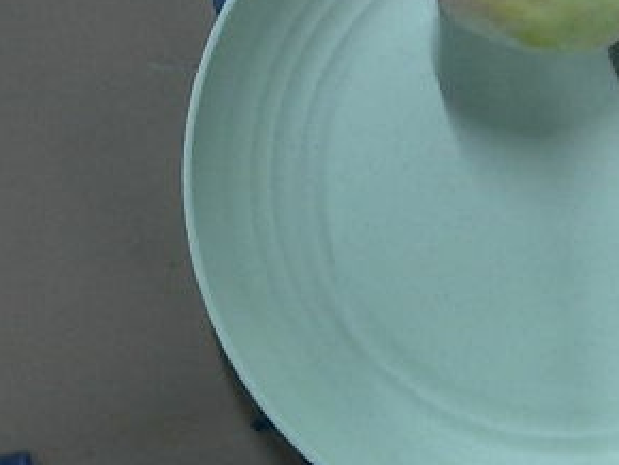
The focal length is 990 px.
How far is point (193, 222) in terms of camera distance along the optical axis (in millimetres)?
297

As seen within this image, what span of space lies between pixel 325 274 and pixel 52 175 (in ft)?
0.320

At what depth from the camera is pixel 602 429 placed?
0.990 feet

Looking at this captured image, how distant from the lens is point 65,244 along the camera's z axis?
332 millimetres

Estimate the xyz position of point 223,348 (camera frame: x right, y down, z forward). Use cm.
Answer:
(-2.7, 3.7, 32.5)

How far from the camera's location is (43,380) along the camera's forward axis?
33.1 cm

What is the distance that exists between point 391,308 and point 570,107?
0.281ft

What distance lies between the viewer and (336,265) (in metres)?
0.312

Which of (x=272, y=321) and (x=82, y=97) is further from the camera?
(x=82, y=97)

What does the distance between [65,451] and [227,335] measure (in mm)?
74

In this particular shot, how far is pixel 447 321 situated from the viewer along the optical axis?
310mm

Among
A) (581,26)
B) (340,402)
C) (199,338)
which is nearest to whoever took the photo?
(581,26)

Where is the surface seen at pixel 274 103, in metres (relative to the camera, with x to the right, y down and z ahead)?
(-0.011, -0.040, 0.309)

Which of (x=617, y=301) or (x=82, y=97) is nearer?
(x=617, y=301)

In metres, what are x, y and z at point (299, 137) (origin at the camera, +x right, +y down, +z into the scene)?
(-0.003, -0.030, 0.312)

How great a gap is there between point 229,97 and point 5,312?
0.340 ft

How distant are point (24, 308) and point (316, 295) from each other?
0.318 feet

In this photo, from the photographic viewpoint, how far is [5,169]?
336 millimetres

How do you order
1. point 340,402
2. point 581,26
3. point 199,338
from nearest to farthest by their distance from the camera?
point 581,26 → point 340,402 → point 199,338

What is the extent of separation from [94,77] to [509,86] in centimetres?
13.7

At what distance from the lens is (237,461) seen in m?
0.323

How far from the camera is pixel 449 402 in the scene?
0.307m

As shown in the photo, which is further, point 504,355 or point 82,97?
point 82,97
